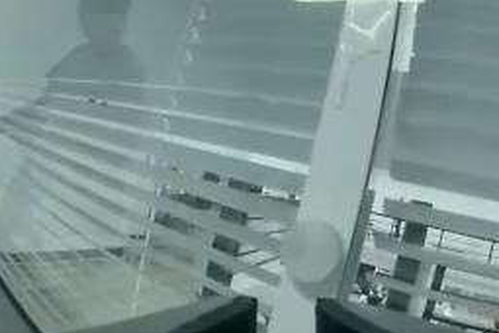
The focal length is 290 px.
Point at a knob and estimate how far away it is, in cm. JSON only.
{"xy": [310, 249], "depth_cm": 14.8}
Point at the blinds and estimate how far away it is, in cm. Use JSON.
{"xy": [143, 165], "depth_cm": 25.3}
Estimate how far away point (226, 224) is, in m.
0.207
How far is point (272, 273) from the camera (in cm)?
18.3
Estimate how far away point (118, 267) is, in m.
0.241
